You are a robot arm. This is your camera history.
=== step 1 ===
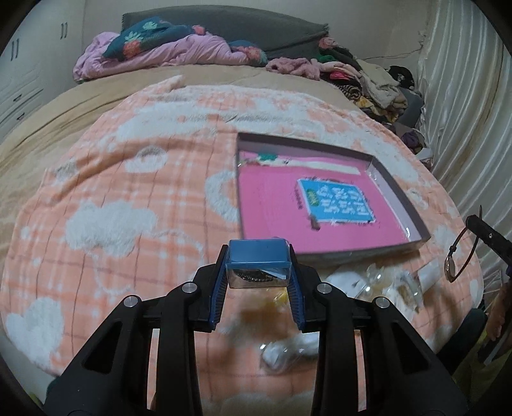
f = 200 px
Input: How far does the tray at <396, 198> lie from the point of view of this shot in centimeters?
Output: Approx. 30.8 cm
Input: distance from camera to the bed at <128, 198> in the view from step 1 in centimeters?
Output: Approx. 22.9 cm
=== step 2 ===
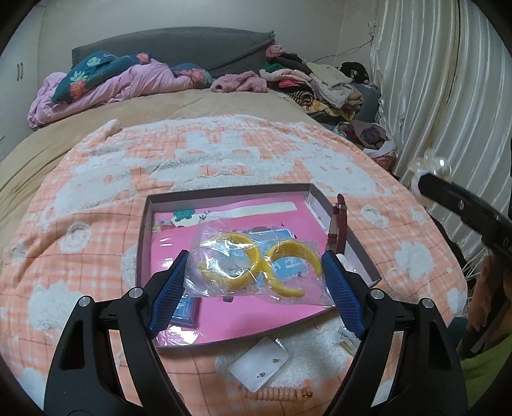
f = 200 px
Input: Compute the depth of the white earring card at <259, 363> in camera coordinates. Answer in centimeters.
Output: Approx. 15.4 cm
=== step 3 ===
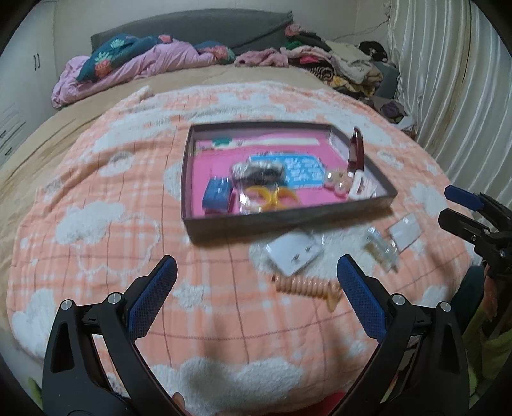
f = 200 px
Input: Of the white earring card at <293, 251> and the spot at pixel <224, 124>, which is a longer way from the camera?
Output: The spot at pixel <224, 124>
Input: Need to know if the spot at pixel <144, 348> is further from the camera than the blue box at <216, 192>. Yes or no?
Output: No
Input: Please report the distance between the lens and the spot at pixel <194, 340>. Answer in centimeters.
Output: Approx. 14.6 cm
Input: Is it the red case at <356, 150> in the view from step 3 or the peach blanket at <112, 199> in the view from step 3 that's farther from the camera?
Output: The red case
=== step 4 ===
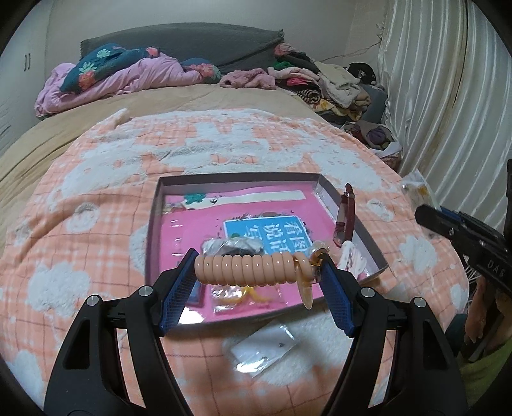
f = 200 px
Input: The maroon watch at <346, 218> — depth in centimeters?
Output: Approx. 29.0 cm
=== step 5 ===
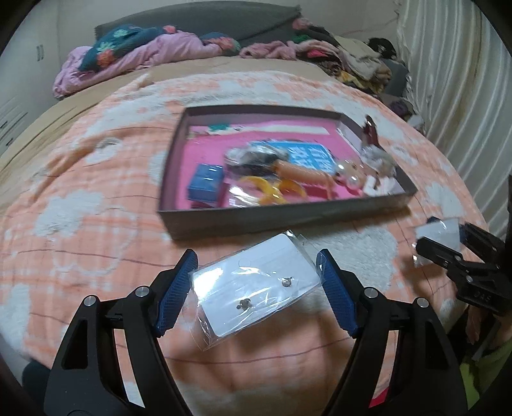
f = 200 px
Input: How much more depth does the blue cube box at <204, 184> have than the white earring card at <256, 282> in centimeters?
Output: Approx. 8.5 cm
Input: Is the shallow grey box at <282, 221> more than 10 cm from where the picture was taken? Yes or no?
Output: Yes
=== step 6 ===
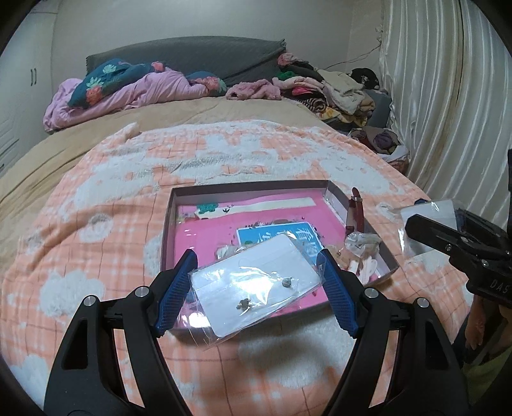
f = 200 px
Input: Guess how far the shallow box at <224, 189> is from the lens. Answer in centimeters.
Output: Approx. 33.5 cm
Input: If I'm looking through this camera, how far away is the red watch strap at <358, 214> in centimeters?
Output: Approx. 28.2 cm
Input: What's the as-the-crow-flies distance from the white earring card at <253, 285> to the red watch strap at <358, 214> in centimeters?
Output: Approx. 25.0 cm
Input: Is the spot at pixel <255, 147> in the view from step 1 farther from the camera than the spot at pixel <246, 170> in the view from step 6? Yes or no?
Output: No
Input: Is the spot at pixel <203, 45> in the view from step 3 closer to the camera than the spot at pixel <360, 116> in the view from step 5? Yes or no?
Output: No
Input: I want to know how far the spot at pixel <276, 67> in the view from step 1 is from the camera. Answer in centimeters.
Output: Approx. 115.2 cm
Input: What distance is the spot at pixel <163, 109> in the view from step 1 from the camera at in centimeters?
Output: Approx. 42.7 cm
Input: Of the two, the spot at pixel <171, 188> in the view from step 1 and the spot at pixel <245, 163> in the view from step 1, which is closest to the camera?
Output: The spot at pixel <171, 188> in the view from step 1
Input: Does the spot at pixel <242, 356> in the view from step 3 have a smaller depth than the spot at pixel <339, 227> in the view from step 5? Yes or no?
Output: Yes
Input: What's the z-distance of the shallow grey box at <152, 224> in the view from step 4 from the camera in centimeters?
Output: Approx. 22.8 cm
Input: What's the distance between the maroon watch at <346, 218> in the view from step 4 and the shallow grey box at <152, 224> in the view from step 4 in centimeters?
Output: Approx. 28.2 cm
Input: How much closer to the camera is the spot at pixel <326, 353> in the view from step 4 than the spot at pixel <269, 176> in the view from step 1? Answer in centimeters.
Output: 13.2 cm
